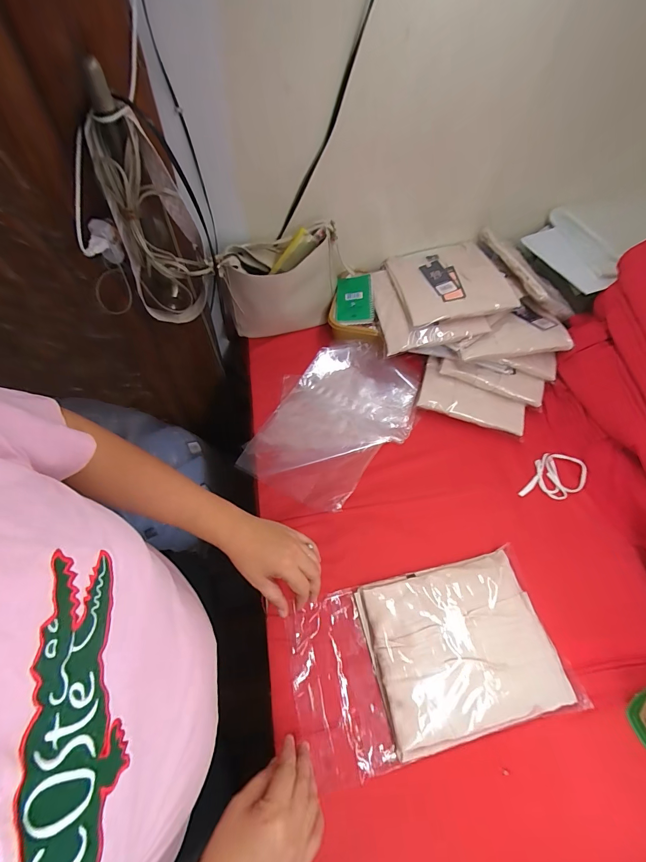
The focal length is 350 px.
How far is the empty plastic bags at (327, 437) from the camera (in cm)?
71.7
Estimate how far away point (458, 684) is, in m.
0.483
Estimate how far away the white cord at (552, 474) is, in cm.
66.4
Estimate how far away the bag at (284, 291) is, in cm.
77.0
